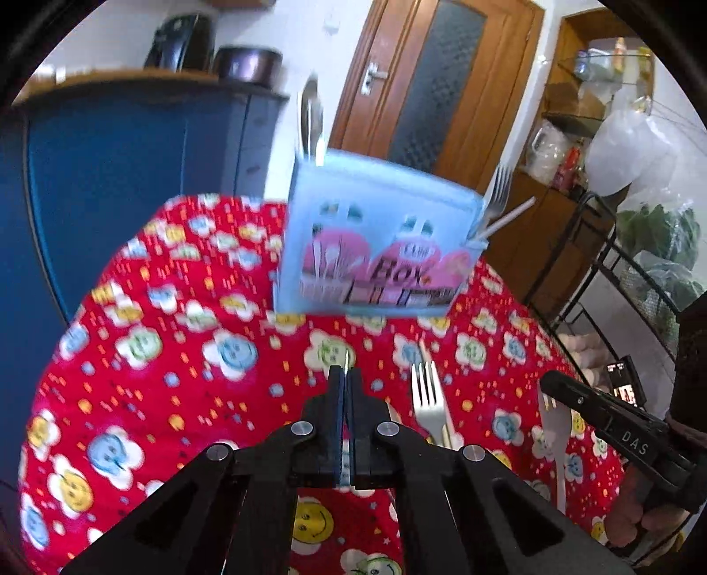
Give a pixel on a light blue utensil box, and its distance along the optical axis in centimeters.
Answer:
(380, 248), 20.7 centimeters

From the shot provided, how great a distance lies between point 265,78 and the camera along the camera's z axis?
823mm

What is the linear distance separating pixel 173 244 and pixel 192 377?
0.665ft

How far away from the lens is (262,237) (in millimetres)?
342

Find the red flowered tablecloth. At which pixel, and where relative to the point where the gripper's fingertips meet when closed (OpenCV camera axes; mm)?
(177, 363), offset (-120, 7, 31)

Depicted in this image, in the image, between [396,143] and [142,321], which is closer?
[142,321]

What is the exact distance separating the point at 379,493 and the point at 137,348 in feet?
0.64

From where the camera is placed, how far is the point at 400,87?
1.01m

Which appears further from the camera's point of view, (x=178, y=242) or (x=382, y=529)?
(x=178, y=242)

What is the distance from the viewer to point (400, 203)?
187 millimetres

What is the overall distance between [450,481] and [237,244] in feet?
1.08

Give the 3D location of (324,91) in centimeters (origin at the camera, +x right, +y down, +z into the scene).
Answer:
(-12.0, -104.1, 104.8)

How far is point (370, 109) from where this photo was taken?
1.09 m

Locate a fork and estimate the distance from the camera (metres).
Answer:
[497,195], 0.239 metres

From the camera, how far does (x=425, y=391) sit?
0.20m

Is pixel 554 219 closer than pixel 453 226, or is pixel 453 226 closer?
pixel 453 226

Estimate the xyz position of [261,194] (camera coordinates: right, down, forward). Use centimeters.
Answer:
(-47.4, -59.2, 135.4)

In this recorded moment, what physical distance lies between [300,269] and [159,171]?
59.5cm

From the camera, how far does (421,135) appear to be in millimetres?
1155

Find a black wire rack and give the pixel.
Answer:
(619, 283)

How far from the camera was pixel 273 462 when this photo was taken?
63mm
